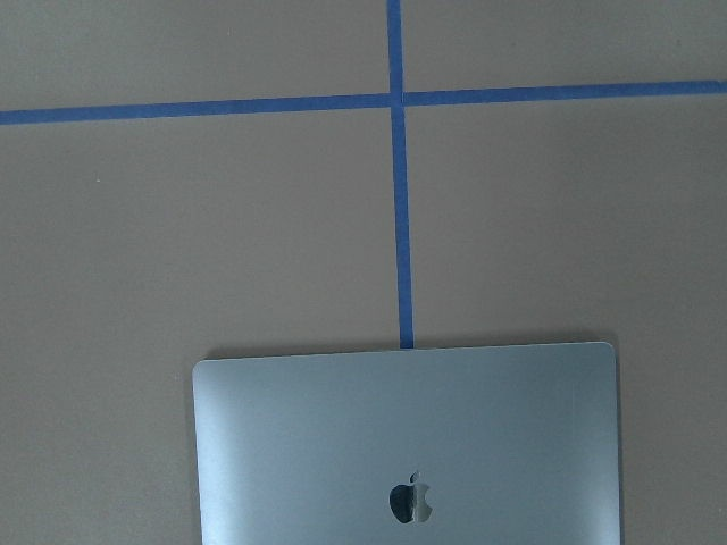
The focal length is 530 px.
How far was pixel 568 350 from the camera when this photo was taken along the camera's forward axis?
38.0cm

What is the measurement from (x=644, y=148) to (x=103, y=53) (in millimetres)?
400

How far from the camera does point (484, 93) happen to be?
15.06 inches

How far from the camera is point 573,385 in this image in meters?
0.381

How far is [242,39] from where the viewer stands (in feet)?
1.256

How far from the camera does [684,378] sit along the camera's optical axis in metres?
0.389

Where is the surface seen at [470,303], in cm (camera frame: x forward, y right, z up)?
(38.9, 7.9, -2.1)

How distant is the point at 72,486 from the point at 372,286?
10.71 inches

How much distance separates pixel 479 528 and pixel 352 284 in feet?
0.659

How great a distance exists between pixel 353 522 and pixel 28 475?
0.813 ft

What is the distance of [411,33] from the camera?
15.02 inches

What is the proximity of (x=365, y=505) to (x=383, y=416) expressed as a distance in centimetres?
6.7

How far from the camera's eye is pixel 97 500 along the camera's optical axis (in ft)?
1.301

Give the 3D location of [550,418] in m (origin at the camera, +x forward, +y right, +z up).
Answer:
(0.382, 0.135, -0.104)

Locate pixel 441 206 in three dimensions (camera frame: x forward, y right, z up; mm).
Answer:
(386, 57, 50)

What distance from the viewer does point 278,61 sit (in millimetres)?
383

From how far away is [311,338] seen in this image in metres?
0.391

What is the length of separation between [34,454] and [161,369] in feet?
0.386
